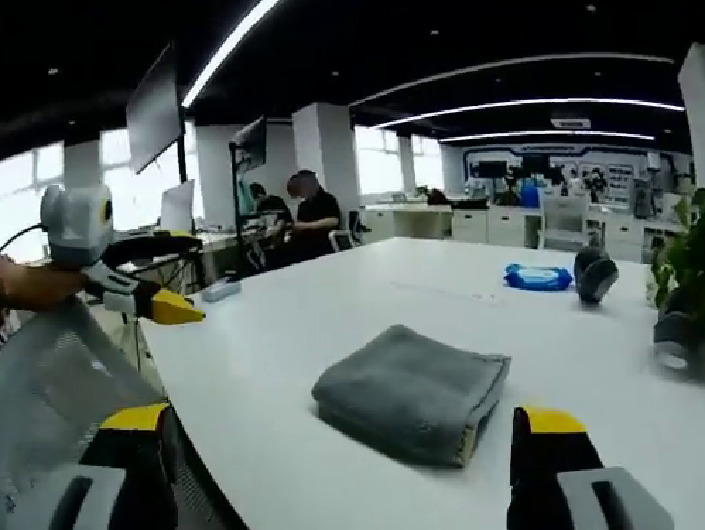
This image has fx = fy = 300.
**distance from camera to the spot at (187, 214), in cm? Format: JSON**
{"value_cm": 93.1}

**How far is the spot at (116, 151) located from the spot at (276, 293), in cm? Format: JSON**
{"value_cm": 451.3}

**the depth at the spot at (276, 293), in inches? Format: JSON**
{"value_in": 30.2}

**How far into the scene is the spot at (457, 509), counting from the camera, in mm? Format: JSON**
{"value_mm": 168}

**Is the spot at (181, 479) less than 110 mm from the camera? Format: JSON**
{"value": false}

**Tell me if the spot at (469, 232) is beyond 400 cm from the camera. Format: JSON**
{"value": false}

